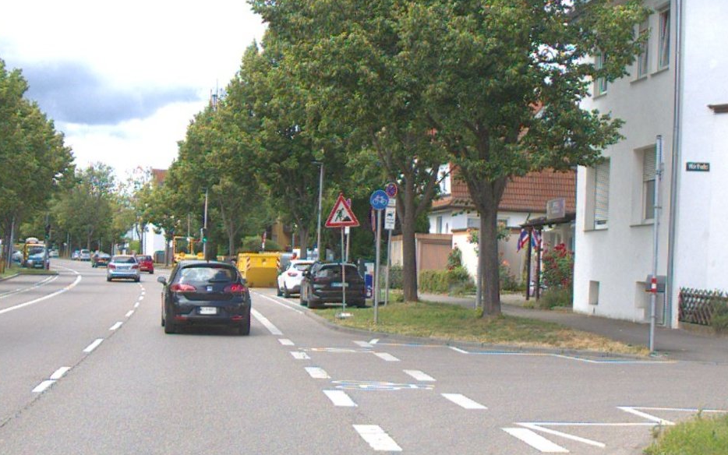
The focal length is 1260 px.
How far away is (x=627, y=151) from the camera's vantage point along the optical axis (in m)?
30.8

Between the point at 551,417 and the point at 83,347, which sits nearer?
the point at 551,417

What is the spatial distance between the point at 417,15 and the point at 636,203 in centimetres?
862

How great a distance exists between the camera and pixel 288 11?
89.5 ft

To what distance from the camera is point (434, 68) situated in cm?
2483

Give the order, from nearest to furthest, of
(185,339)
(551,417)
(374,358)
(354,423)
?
(354,423), (551,417), (374,358), (185,339)

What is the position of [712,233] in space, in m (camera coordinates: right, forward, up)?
(7.33, 27.40, -0.13)

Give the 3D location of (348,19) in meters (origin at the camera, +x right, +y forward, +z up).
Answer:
(-0.35, 26.69, 4.18)

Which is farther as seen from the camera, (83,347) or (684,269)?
(684,269)

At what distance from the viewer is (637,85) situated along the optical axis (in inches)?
1183

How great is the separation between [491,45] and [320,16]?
5099 mm

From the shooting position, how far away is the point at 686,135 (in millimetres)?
27447

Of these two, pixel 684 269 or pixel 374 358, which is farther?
pixel 684 269

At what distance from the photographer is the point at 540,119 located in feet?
85.2

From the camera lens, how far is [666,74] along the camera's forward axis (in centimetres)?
2845

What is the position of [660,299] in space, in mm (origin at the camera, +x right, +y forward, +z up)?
(5321, 23240, -1239)

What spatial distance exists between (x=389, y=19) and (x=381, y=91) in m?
1.57

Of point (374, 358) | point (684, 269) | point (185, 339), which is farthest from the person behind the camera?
point (684, 269)

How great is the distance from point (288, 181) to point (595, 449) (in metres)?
56.2

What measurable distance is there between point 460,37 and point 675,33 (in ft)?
20.8

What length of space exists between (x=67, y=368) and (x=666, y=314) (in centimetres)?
1534

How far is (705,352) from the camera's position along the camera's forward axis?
75.5 ft

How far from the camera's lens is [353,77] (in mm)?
25965
